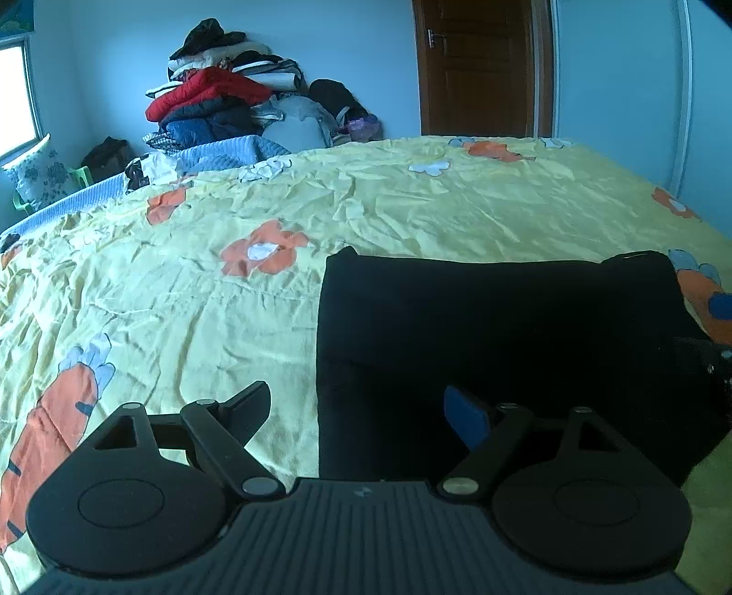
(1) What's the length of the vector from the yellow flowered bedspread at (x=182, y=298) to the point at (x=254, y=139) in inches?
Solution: 30.1 inches or so.
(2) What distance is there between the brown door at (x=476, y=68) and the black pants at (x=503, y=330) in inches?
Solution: About 97.0 inches.
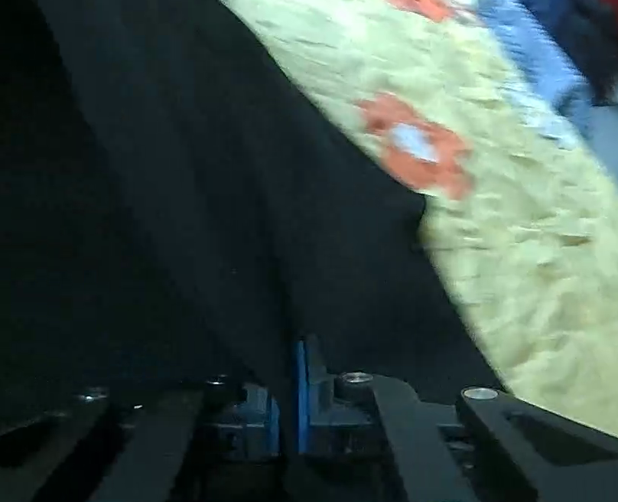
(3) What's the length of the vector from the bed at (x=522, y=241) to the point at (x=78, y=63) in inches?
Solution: 11.5 inches or so.
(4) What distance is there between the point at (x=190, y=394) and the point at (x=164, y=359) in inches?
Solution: About 2.5 inches.
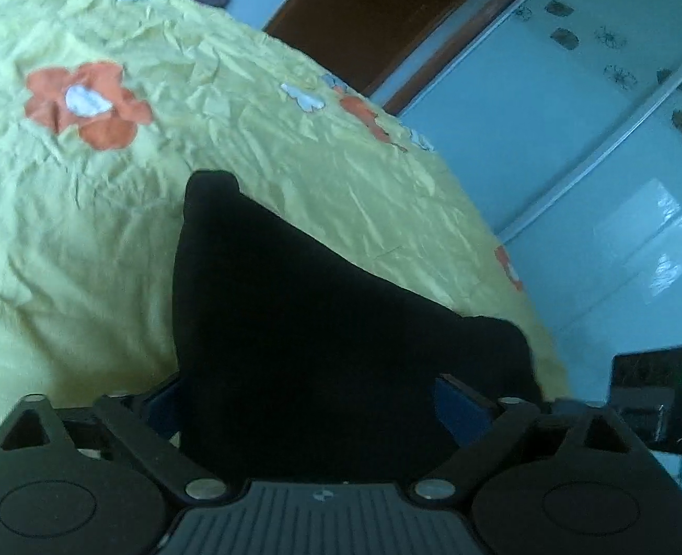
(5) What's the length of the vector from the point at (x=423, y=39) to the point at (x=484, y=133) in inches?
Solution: 60.4 inches or so.
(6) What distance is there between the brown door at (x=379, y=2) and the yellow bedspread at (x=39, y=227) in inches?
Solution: About 98.8 inches.
